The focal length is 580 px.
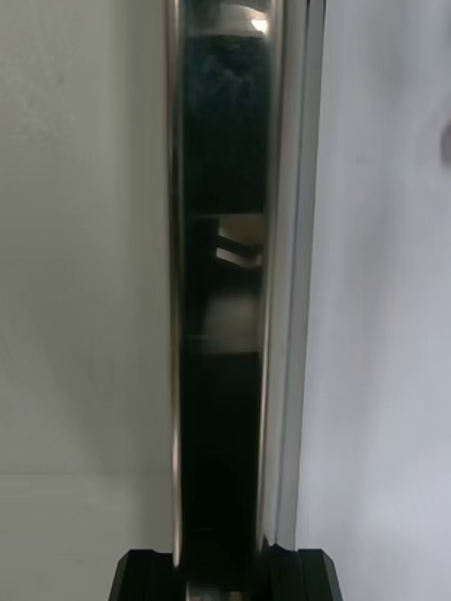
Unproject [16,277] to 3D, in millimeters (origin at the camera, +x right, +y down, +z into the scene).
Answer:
(-36, -4, 100)

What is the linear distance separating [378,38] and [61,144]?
52 millimetres

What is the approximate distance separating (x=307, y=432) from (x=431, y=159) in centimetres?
5.3

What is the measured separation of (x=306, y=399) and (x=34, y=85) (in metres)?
0.07

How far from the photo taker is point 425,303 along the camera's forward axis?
0.323ft

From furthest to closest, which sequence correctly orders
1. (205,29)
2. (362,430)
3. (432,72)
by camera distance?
(362,430) > (432,72) > (205,29)

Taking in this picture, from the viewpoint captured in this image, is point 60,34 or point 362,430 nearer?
point 60,34

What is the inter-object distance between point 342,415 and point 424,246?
0.112ft

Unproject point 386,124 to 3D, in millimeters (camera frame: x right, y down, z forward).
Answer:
(25, -27, 87)

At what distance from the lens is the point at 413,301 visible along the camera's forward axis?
0.10 m

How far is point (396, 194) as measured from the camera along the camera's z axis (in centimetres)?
9.1

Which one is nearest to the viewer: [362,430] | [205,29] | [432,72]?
[205,29]

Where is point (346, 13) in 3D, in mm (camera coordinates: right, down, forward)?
(18, -42, 82)

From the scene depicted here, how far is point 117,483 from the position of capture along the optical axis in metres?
0.11

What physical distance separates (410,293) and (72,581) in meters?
0.09

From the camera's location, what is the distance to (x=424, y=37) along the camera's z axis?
8.3 cm

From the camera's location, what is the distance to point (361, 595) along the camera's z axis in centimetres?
12.2

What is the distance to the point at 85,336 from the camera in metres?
0.10

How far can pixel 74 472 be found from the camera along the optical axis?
114 millimetres

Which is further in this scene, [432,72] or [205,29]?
[432,72]

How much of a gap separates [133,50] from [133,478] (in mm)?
78

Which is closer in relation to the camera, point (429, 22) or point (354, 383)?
point (429, 22)

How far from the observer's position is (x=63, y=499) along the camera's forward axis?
11.6cm
